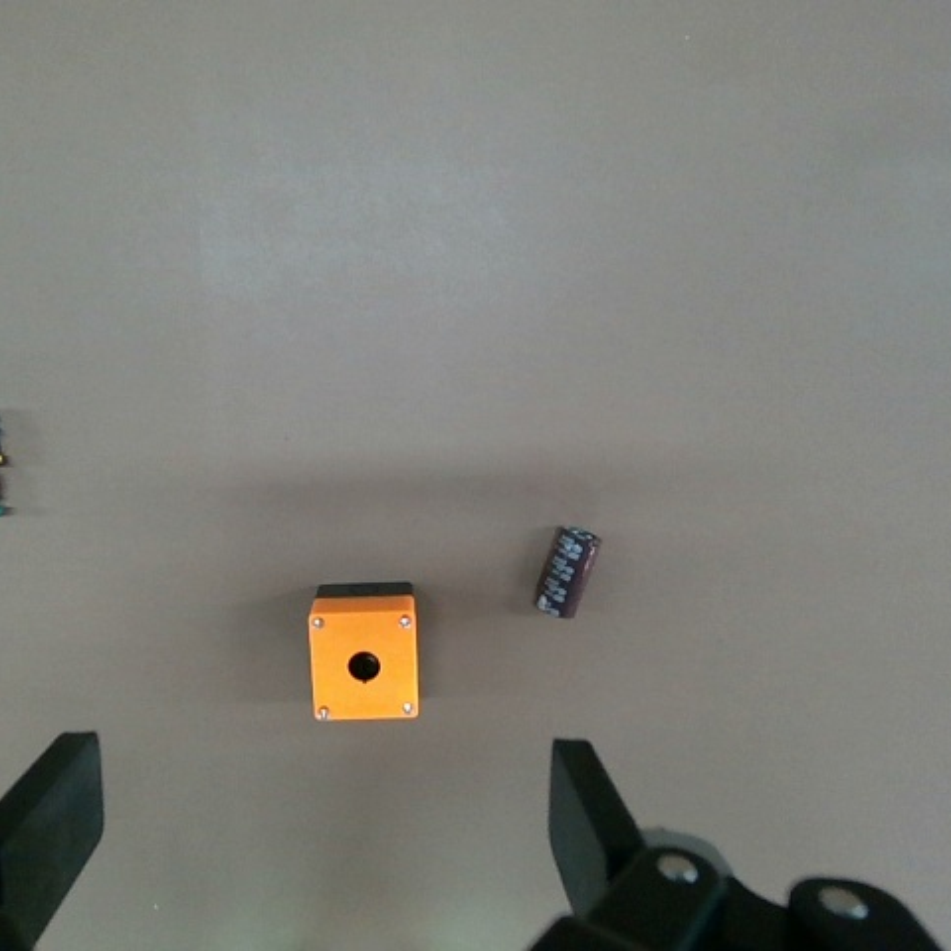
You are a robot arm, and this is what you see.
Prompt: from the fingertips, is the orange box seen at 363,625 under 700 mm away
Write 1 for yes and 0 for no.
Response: 1

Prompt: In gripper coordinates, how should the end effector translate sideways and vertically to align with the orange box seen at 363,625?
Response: 1 mm right, then 79 mm down

